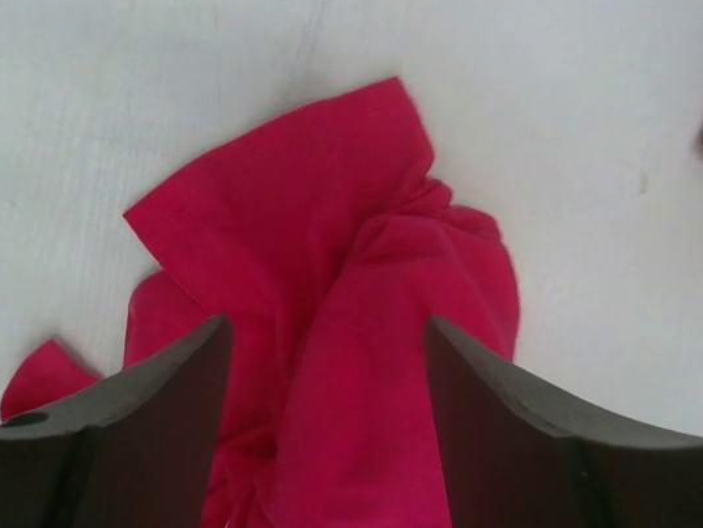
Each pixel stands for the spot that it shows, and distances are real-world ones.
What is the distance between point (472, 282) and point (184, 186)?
0.16 metres

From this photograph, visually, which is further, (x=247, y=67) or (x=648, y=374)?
(x=648, y=374)

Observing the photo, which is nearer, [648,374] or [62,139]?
[62,139]

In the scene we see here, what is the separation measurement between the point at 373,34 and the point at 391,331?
16.3cm

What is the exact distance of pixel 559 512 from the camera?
0.06 m

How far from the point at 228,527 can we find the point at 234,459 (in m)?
0.04

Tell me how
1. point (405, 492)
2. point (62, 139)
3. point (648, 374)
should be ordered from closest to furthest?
point (405, 492)
point (62, 139)
point (648, 374)

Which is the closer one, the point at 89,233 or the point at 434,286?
the point at 434,286

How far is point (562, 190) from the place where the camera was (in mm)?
310

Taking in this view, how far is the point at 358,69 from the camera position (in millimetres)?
283

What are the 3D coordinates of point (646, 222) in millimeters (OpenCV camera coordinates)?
(181, -25, 320)

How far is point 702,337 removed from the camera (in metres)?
0.34

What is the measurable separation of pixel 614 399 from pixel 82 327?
0.34 metres

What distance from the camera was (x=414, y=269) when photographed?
0.24 meters

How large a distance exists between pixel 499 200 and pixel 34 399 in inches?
11.48

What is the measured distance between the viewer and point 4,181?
269 mm

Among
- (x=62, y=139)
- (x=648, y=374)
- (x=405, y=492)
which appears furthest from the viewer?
(x=648, y=374)

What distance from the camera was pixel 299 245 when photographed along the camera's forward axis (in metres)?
0.28

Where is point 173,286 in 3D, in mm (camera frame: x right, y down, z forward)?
(-100, 13, 281)

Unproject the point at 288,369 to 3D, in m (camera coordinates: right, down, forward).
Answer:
(-0.035, 0.058, 0.281)

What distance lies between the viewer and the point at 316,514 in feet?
0.76

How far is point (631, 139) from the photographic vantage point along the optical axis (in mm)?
310

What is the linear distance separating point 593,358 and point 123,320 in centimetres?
29.2
